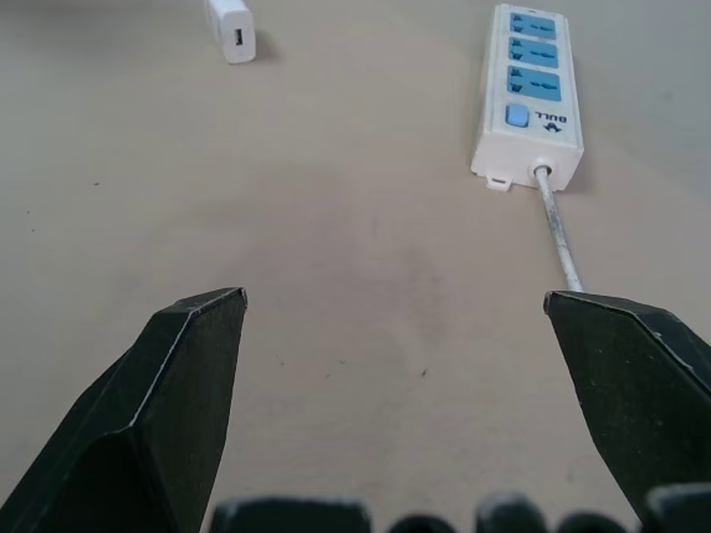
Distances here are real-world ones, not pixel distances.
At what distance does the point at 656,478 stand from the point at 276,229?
0.21m

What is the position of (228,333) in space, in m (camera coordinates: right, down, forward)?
(-0.024, 0.013, 0.094)

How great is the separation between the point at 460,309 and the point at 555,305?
5.29 inches

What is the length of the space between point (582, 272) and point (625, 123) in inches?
5.90

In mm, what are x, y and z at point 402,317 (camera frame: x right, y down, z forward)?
(22, 24, 231)

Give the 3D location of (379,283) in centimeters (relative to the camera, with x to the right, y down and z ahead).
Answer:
(1.2, 0.8, 24.1)

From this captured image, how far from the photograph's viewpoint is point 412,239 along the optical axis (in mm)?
260

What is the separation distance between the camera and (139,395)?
0.06m

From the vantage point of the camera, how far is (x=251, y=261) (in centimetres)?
24.1

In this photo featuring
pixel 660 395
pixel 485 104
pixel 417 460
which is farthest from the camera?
pixel 485 104

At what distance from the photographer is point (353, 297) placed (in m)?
0.23

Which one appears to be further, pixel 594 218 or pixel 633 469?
pixel 594 218

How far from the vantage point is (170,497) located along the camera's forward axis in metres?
0.07

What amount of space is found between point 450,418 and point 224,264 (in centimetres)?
12.6

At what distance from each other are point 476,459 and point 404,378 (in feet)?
0.14

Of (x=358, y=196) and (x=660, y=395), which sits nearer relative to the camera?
(x=660, y=395)

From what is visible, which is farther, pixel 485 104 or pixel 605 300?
pixel 485 104

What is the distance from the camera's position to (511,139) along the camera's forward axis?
0.855 feet

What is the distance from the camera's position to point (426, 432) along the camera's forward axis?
19.9 centimetres

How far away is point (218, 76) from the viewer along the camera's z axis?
0.33 metres

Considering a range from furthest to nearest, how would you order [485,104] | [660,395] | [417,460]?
[485,104], [417,460], [660,395]

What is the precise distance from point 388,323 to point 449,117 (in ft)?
0.55

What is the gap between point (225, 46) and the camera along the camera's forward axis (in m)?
0.32
